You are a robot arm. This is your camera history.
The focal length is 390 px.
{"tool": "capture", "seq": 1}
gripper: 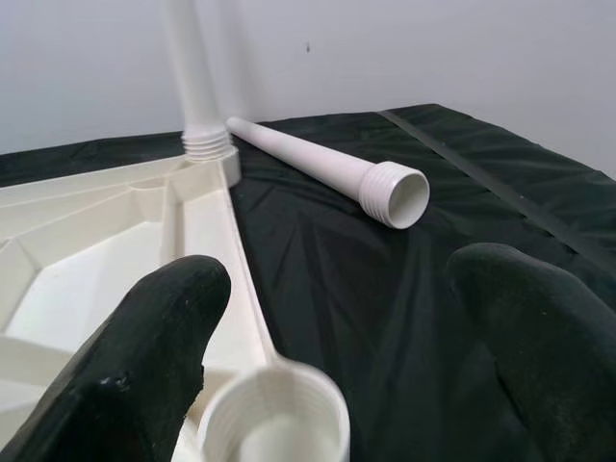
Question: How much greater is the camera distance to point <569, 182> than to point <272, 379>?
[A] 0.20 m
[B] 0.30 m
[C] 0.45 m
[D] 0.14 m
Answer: [A]

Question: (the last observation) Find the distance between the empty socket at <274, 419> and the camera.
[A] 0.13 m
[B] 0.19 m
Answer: [B]

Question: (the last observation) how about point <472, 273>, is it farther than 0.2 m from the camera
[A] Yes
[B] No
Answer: [B]

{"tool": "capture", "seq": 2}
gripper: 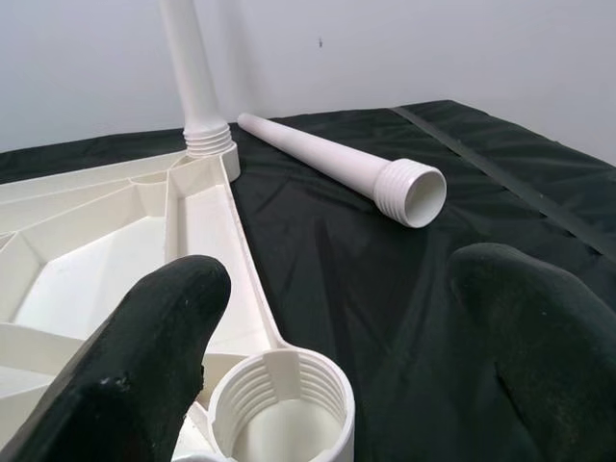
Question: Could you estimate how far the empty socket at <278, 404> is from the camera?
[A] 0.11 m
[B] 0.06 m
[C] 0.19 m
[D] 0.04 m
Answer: [C]

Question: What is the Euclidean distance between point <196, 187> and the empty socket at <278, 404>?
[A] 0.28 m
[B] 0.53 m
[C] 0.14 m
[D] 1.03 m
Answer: [A]

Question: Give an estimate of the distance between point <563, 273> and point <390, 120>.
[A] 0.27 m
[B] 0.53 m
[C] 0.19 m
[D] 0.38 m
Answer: [B]

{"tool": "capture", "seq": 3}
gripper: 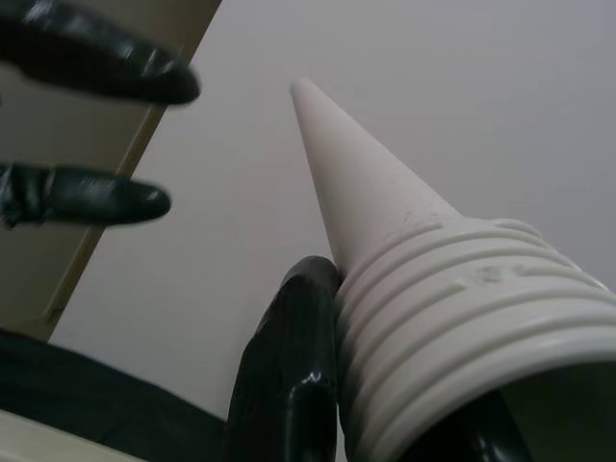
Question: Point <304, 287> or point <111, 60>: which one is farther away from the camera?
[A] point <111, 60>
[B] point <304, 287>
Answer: [A]

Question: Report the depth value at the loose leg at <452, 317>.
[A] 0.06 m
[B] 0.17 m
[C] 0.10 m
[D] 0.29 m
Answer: [A]

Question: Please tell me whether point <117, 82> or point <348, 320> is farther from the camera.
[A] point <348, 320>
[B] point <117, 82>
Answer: [B]

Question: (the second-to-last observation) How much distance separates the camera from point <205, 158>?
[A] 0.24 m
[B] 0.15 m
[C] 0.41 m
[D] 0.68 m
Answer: [C]

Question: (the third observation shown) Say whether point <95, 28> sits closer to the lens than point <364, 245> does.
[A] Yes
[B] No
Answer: [B]

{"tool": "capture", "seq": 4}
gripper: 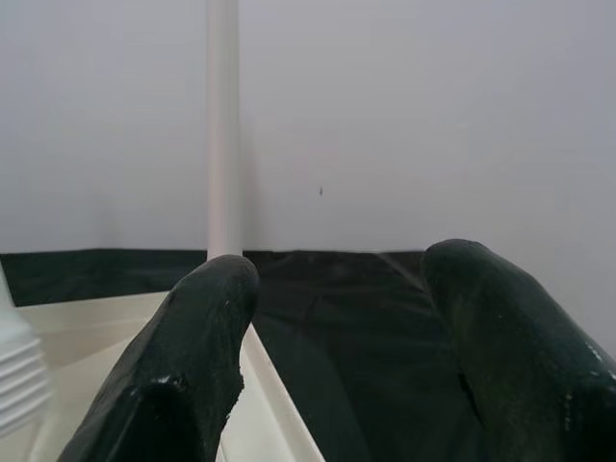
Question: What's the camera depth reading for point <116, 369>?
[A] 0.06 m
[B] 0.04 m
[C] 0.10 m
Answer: [A]

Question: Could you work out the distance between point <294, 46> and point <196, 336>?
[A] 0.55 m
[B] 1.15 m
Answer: [A]

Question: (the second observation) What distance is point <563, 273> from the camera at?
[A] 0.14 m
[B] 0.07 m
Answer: [B]

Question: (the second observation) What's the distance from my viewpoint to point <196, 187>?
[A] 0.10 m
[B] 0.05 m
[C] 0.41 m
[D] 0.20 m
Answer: [C]

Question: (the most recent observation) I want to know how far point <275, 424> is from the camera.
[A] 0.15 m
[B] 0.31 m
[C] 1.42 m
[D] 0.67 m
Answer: [B]

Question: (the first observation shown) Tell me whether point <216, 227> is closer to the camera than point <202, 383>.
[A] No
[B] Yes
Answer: [A]

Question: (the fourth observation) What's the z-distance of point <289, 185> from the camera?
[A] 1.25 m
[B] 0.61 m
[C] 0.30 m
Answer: [B]

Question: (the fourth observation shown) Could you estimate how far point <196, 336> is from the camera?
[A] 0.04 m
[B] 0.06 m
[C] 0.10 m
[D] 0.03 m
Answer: [B]

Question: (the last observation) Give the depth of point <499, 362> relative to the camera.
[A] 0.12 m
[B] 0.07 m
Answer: [B]

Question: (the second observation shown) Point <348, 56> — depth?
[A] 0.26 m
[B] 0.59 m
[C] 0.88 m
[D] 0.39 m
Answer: [B]

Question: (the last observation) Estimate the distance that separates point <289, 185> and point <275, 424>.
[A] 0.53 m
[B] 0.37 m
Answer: [B]

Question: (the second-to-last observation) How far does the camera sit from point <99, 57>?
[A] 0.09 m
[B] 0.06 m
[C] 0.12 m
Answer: [C]

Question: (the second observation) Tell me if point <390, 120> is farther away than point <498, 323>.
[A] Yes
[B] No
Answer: [A]

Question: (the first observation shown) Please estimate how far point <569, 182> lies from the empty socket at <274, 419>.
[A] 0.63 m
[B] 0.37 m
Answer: [B]

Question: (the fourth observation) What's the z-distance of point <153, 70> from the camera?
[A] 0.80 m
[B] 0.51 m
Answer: [B]

